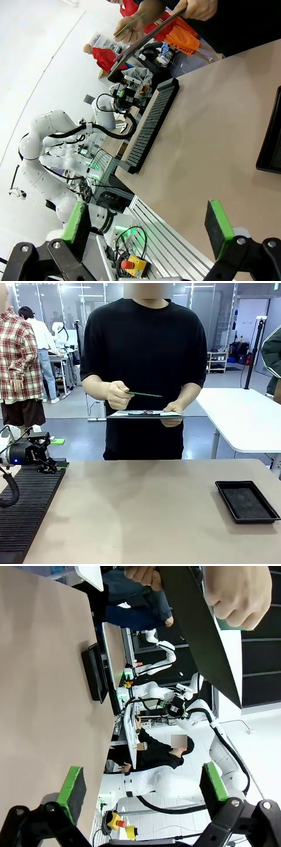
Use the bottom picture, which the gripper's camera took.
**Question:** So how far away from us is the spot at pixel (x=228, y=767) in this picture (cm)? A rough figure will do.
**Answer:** 91 cm

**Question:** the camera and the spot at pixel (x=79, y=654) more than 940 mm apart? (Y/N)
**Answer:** N

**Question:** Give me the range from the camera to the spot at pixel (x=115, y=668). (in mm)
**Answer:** 1866 mm

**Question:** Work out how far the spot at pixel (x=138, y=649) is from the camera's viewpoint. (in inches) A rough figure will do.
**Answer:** 175 in

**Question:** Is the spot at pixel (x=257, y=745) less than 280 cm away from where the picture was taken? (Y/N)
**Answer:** N

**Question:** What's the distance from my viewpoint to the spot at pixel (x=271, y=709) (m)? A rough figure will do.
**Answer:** 4.85 m

